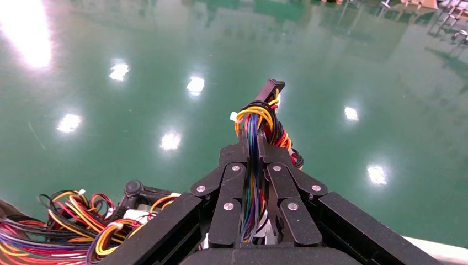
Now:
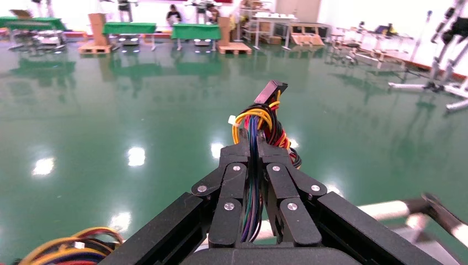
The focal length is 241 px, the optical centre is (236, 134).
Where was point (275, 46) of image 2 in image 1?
[373, 0]
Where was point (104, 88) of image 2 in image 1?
[180, 10]
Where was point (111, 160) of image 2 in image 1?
[174, 87]
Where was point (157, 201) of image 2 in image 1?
[205, 137]
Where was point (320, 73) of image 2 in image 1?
[416, 45]
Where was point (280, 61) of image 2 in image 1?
[371, 19]
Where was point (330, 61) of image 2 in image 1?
[437, 32]
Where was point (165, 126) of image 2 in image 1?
[229, 65]
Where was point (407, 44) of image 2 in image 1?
out of view
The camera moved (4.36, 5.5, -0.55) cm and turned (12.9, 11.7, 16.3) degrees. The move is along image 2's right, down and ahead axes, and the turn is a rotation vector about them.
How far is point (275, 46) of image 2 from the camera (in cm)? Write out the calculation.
In image 1: (373, 0)
Lens distortion: small
With the camera's turn undone = (373, 0) rotated by (-12.9, -11.7, -16.3) degrees = (277, 50)
Parallax in y = 50 − 46 = 4 px, too small to triangulate
Estimated depth ≈ 754.8 cm
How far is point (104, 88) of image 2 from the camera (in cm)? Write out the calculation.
In image 1: (180, 10)
Lens distortion: small
With the camera's turn undone = (180, 10) rotated by (-12.9, -11.7, -16.3) degrees = (106, 92)
Parallax in y = 92 − 88 = 4 px, too small to triangulate
Estimated depth ≈ 330.0 cm
